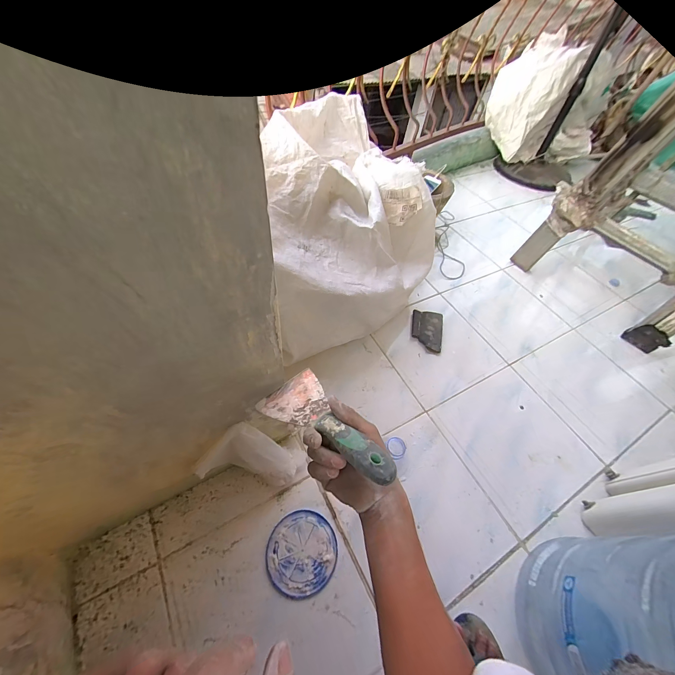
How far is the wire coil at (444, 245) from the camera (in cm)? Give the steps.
Opposite edges: (444, 211), (454, 281)
Actual size ≈ 26.9 cm
Size in the image = √((454 - 444)² + (281 - 211)²) = 71 px
Focal length ≈ 290 px
Distance from the camera = focal length · actual size / size in the image = 290 · 26.9 / 71 = 109.9 cm
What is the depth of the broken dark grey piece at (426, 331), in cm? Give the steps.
Opposite edges: (428, 311), (428, 351)
Actual size ≈ 11.7 cm
Size in the image = 351 - 311 = 40 px
Distance from the camera = focal length · actual size / size in the image = 290 · 11.7 / 40 = 84.8 cm
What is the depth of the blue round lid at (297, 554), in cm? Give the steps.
Opposite edges: (301, 509), (301, 600)
Actual size ≈ 16.7 cm
Size in the image = 600 - 509 = 91 px
Distance from the camera = focal length · actual size / size in the image = 290 · 16.7 / 91 = 53.2 cm
